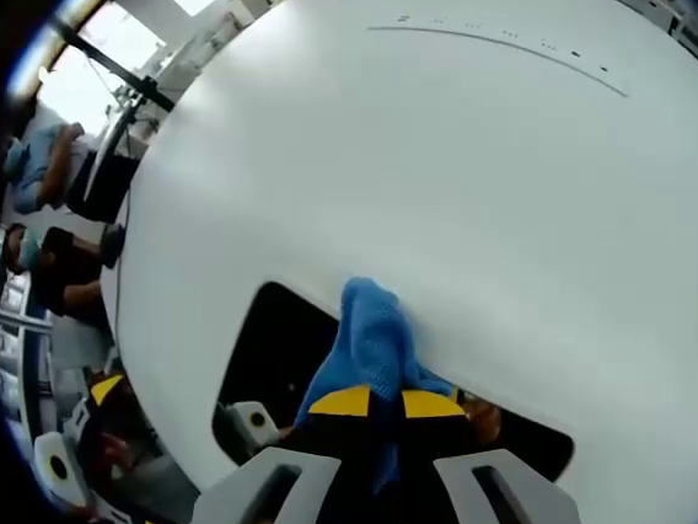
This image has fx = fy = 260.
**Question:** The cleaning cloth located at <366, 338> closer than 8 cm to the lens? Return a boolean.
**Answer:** false

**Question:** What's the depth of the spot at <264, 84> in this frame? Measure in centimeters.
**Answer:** 26.0 cm

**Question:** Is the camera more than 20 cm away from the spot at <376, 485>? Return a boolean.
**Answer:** false

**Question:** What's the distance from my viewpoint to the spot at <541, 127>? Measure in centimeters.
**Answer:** 12.6 cm

